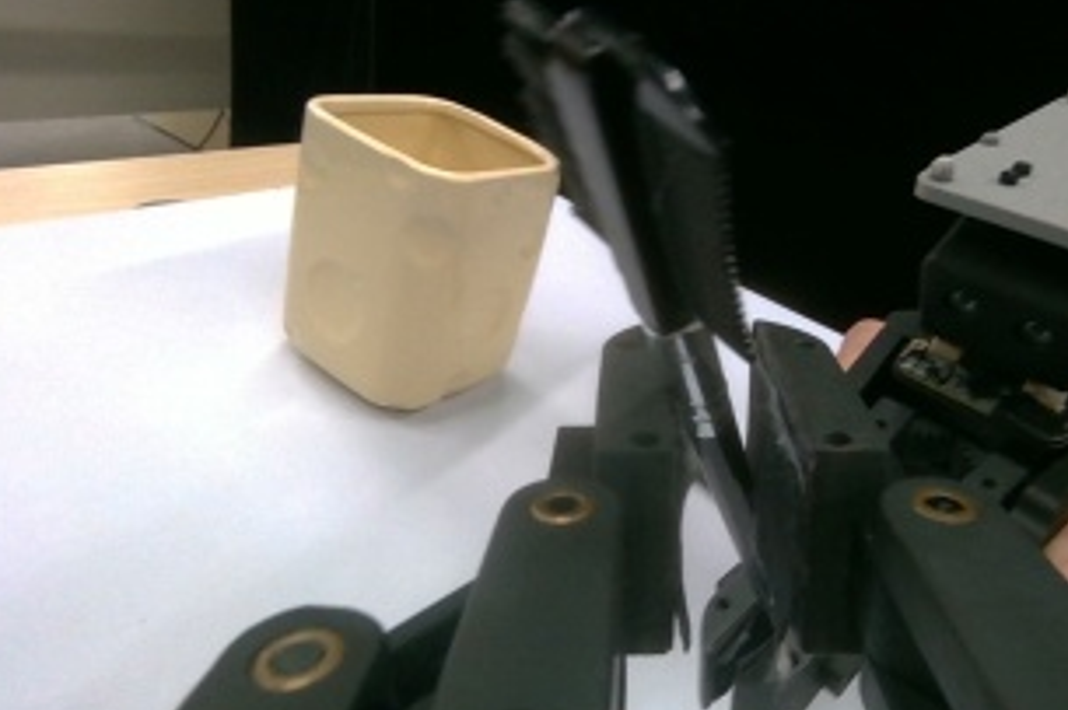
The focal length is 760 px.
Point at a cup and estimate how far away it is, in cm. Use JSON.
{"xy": [428, 187], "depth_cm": 26.2}
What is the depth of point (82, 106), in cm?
133.7
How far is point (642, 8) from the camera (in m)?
1.06
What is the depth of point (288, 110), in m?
1.30
